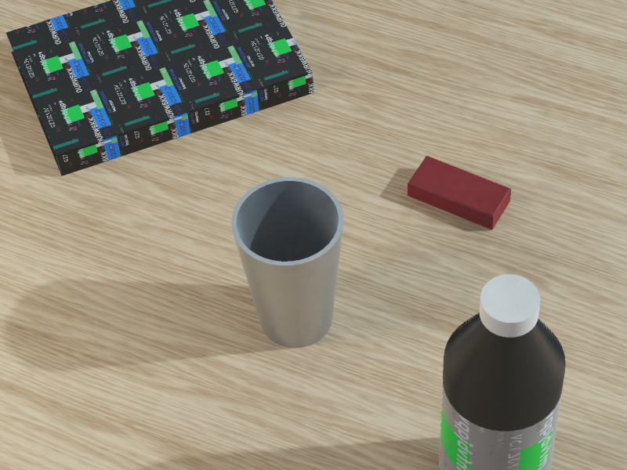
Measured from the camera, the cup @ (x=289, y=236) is 1011 mm away.
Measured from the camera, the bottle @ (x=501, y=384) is 829 mm away.
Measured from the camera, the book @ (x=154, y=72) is 1147 mm away.
